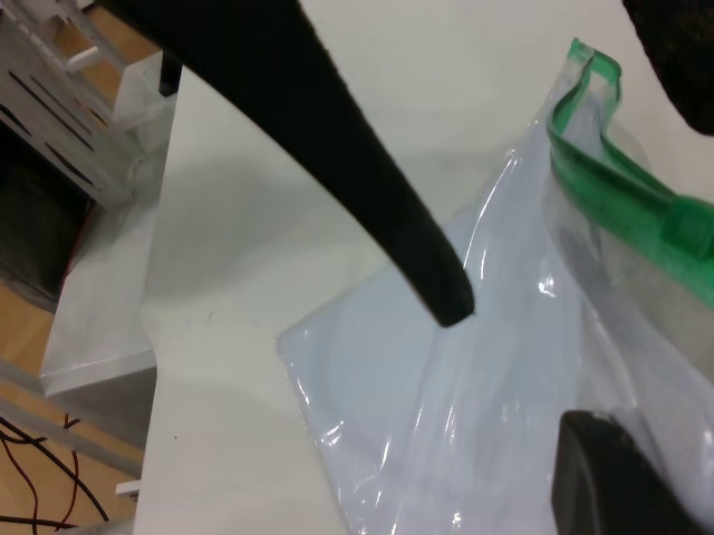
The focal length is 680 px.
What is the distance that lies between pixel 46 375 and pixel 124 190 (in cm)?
30.7

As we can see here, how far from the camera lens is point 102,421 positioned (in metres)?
1.018

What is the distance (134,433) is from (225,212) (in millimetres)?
727

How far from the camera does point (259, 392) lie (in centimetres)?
34.8

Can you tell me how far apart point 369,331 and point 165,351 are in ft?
0.451

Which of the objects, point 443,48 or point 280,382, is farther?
point 443,48

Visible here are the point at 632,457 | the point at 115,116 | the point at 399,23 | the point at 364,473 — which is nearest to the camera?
the point at 632,457

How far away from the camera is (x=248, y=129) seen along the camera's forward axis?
476mm

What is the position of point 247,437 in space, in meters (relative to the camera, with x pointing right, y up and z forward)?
(-0.051, -0.081, 0.336)

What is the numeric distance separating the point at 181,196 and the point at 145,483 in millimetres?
204

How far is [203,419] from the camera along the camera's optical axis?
35.9 centimetres

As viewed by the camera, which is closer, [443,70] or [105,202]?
[443,70]

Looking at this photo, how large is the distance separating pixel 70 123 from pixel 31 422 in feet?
1.429

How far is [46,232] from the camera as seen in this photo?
106.6 cm

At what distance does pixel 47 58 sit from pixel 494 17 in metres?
0.843

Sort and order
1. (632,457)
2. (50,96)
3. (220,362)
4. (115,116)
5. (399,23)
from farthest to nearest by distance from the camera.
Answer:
(115,116), (50,96), (399,23), (220,362), (632,457)

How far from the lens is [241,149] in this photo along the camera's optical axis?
0.469m

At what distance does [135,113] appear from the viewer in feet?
3.929

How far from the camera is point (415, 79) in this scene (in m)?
0.414

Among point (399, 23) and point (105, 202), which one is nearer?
point (399, 23)

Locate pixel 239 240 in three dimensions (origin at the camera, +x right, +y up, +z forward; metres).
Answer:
(-0.070, 0.021, 0.421)

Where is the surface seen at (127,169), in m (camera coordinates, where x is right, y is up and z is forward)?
(-0.358, 0.166, 1.095)

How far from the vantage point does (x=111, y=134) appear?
1.089m
